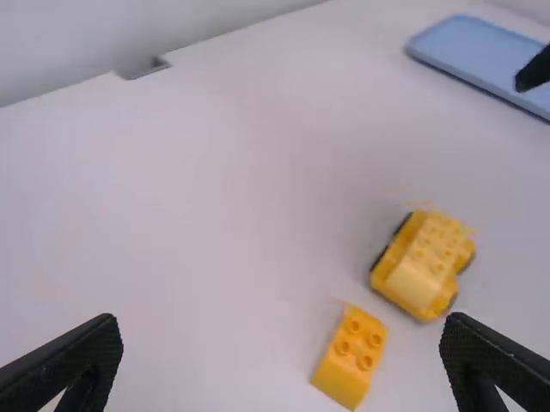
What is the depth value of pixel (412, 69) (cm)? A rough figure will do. 51
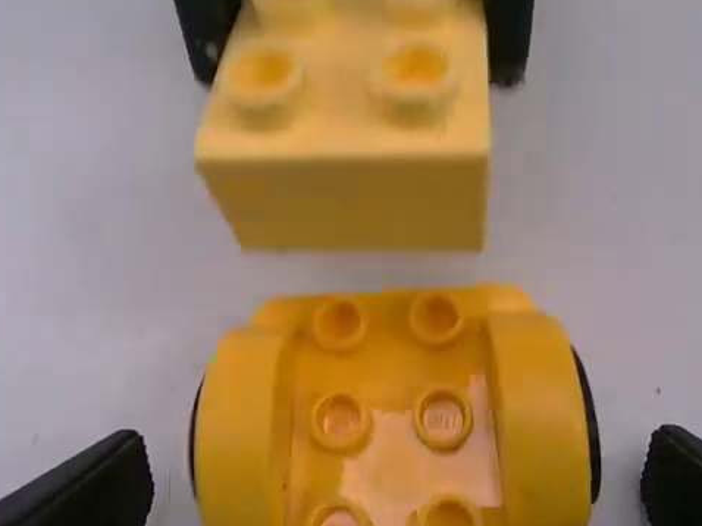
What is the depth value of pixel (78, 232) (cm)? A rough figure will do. 15
